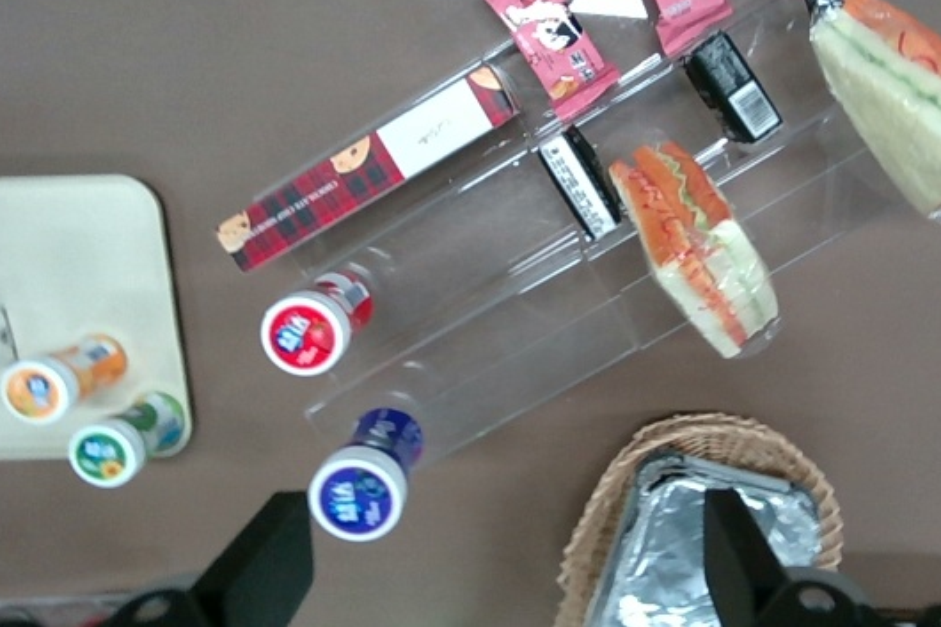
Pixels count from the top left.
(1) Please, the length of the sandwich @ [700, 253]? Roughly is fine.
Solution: 6 inches
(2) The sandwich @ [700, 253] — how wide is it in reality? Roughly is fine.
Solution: 2 inches
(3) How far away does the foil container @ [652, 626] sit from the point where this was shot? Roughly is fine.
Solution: 23 inches
